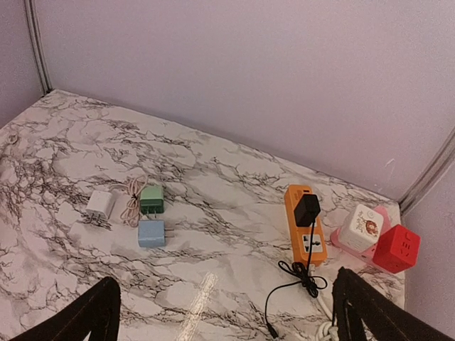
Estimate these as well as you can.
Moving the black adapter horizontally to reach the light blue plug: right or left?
left
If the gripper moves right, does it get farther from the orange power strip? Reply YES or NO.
NO
